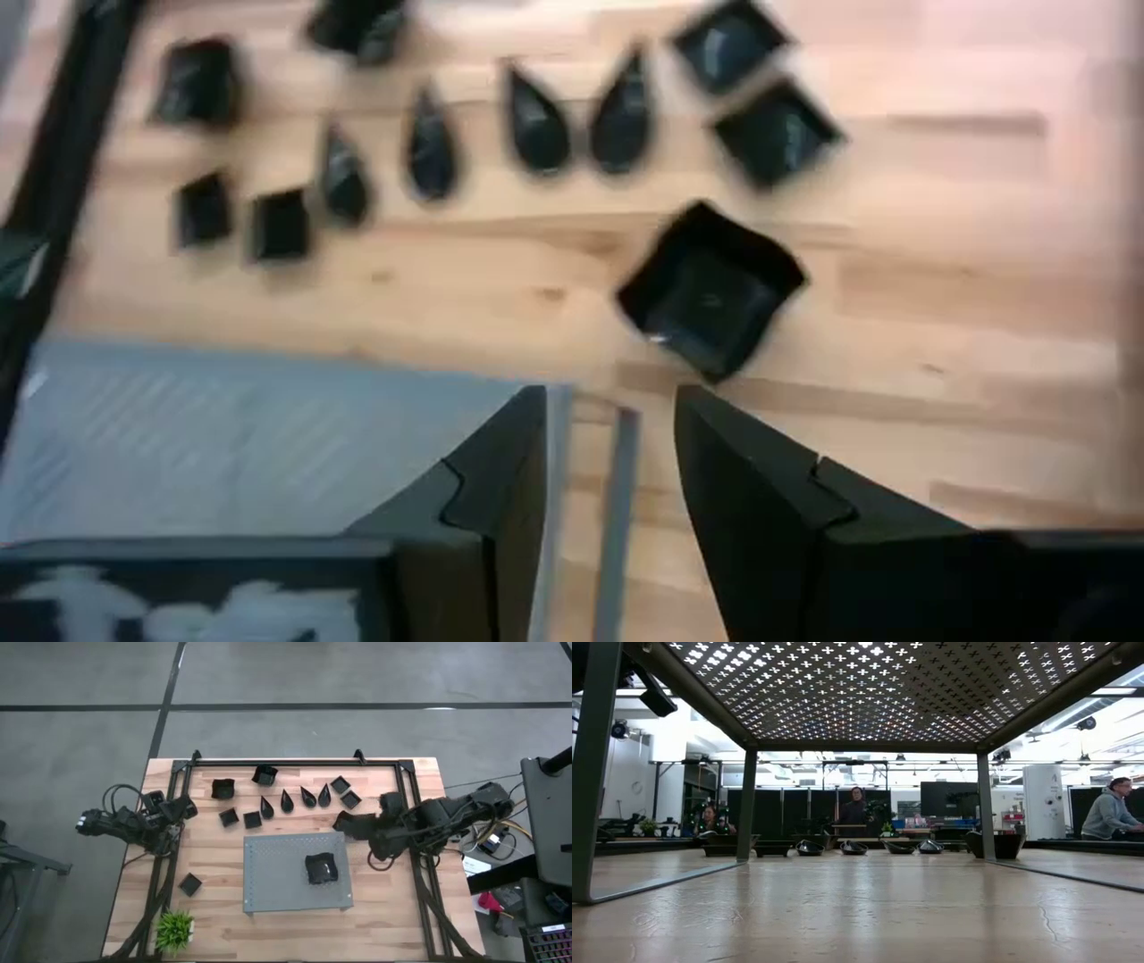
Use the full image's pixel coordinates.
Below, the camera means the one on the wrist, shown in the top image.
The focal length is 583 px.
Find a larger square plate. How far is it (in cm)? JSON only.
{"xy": [712, 289], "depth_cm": 37.3}
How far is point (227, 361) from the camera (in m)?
0.283
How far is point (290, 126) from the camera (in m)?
0.514
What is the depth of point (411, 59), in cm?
48.5
